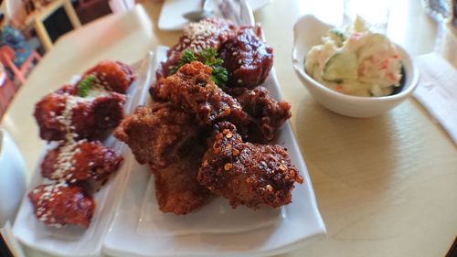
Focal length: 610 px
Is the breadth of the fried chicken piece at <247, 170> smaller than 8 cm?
yes
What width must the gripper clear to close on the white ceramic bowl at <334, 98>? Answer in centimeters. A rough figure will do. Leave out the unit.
9
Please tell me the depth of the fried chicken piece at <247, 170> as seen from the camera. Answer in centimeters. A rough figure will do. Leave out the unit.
39
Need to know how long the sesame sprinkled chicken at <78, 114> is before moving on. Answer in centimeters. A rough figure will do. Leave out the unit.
7
